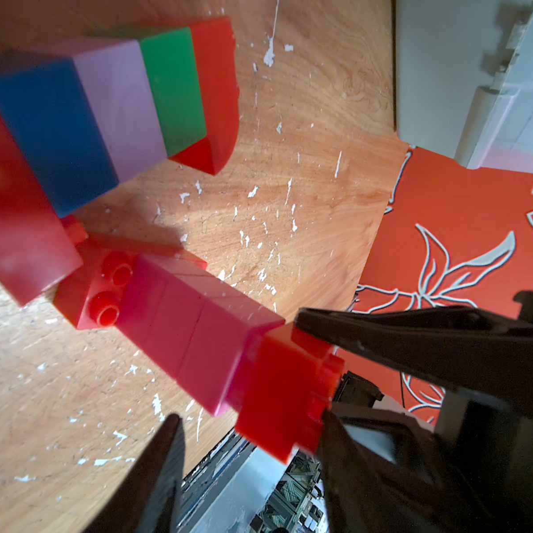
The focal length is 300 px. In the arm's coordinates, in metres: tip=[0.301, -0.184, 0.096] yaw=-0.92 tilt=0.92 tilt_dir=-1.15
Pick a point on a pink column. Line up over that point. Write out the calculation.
Pink column: at (192, 332)
Where the gripper would land: (245, 427)
Gap right in the picture ≈ 0.006 m (as if seen from straight overhead; perspective puts the point's pixel left of the landing spot)
Gap up in the picture ≈ 0.017 m
Picture right, in the arm's axes = (cos(yaw), sin(yaw)) = (cos(-0.92), sin(-0.92)) = (0.606, -0.796)
Picture up, in the arm's axes = (-sin(yaw), cos(yaw)) = (0.796, 0.606)
Move = gap right × picture right + gap up × picture up = 0.006 × (0.606, -0.796) + 0.017 × (0.796, 0.606) = (0.017, 0.006) m
New position = tip + move = (0.301, -0.184) + (0.017, 0.006) = (0.318, -0.178) m
Length of the move = √(0.017² + 0.006²) = 0.018 m
Already lined up (within 0.02 m)? 0.018 < 0.02, so yes
